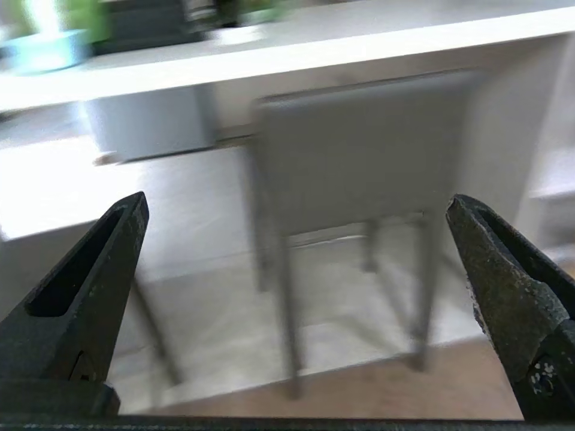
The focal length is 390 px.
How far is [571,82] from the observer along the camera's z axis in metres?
0.76

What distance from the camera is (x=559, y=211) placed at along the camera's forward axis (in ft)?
4.53

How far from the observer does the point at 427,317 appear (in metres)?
0.92

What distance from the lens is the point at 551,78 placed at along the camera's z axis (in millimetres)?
782

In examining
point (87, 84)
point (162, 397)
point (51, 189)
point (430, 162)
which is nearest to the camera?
point (87, 84)

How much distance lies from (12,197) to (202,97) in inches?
46.48

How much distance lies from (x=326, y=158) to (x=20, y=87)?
1.545ft

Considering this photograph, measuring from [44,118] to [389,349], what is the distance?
3.19m

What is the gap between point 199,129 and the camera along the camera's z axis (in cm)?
231.4

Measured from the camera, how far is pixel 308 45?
2.006 feet

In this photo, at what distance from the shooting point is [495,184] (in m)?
1.00

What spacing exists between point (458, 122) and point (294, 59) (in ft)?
0.96

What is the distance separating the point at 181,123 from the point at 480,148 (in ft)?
5.63

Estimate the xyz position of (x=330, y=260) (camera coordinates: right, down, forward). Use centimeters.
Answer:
(15.7, 16.5, 142.5)

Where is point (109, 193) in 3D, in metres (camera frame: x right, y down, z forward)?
(-0.934, -0.115, 1.989)

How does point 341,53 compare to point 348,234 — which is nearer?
point 341,53

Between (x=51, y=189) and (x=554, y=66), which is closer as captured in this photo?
(x=554, y=66)

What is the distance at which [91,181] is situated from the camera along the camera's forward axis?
213.6 cm

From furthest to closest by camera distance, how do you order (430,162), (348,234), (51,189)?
(51,189) > (348,234) > (430,162)

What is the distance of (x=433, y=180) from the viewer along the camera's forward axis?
0.71m

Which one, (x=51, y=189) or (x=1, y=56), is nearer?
(x=1, y=56)

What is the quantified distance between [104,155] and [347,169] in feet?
6.70

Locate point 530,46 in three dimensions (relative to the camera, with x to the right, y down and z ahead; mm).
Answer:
(499, -348, 813)
